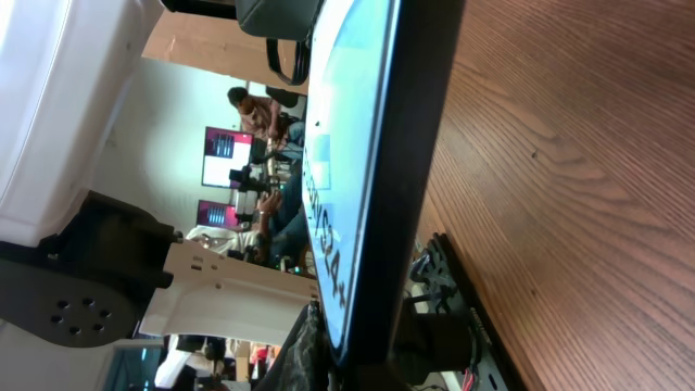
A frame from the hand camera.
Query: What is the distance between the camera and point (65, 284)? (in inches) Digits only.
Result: 9.2
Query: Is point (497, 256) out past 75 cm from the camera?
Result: No
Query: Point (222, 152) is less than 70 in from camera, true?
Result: No
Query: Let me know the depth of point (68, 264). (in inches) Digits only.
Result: 9.3
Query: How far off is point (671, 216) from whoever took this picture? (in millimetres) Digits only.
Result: 254
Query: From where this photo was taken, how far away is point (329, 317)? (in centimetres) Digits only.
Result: 8.0
